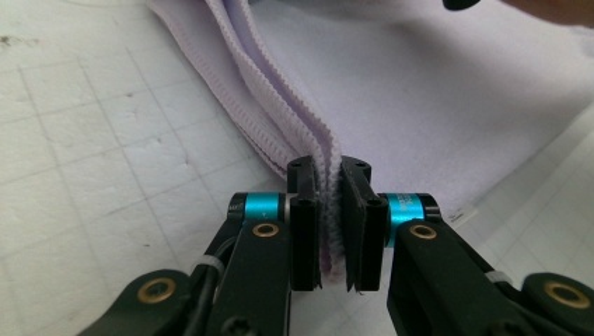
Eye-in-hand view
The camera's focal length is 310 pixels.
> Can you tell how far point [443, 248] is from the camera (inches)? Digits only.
2.5
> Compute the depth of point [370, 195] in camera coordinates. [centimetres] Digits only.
7.8
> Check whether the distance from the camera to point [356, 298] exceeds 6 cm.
yes
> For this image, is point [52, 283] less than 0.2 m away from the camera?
yes
